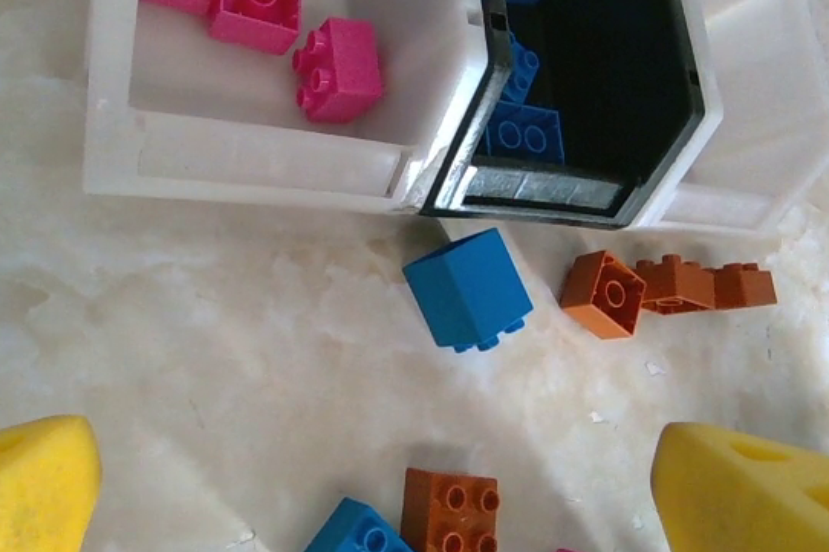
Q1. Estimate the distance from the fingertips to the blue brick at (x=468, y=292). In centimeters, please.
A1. 14.9 centimeters, roughly.

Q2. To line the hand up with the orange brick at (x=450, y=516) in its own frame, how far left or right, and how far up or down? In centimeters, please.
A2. You'd move 2.8 centimeters to the right and 12.3 centimeters down.

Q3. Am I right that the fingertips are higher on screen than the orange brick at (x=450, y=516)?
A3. Yes.

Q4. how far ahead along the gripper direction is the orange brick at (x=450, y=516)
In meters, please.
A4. I'd say 0.086 meters.

